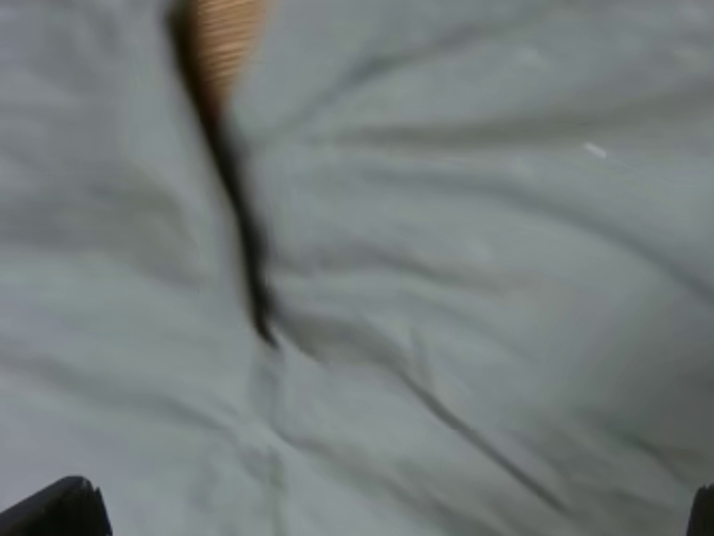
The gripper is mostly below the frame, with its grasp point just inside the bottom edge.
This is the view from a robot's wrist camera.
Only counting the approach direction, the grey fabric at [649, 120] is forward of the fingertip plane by 18.9 cm.
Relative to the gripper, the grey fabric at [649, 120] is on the right.
